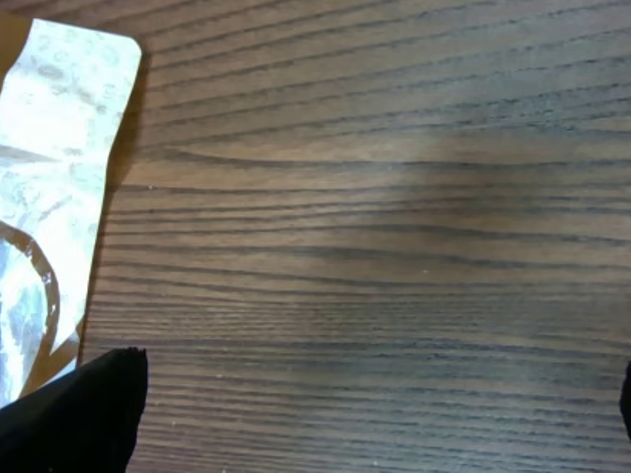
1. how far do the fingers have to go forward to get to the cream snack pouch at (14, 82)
103 millimetres more.
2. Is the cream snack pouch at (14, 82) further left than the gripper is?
Yes
